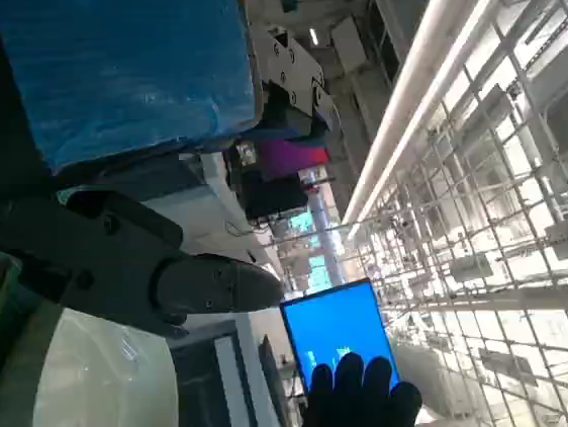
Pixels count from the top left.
Give me the range from the camera to the spot at <197, 399>. Round it.
5 ft.
Quick one: depth of the spot at <321, 38>? Round it.
19 ft.
So is the spot at <291, 323> further from the camera than 2 ft, would you say? (yes/no)
Yes.
whats closer to the camera the spot at <385, 229> or the spot at <124, 359>
The spot at <124, 359>.
